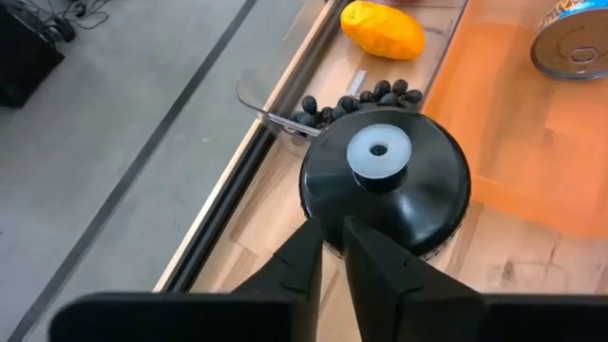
Query: Which is the more distant of the orange-yellow fruit at [382, 28] and pixel [336, 320]?
Result: the orange-yellow fruit at [382, 28]
Query: Which is the more distant of pixel [241, 36] and the translucent orange tray at [532, 162]?
Result: pixel [241, 36]
Query: Which is the more distant of pixel [523, 214] and pixel [345, 75]?
Result: pixel [345, 75]
Query: Which is the more distant of pixel [32, 175] and pixel [536, 199]?
Result: pixel [32, 175]
Query: i need the depth for pixel [37, 60]
Measure in cm.
Result: 201.4 cm
Query: what's the real distance pixel [523, 214] to the orange-yellow fruit at [382, 28]
Measure in cm.
Result: 24.8 cm
Query: Please estimate how far the translucent orange tray at [532, 162] lies from pixel [536, 199]. Measure in cm.
Result: 4.0 cm
Query: Say how far pixel [336, 320] is from pixel [37, 60]. Measure in cm.
Result: 265.4 cm
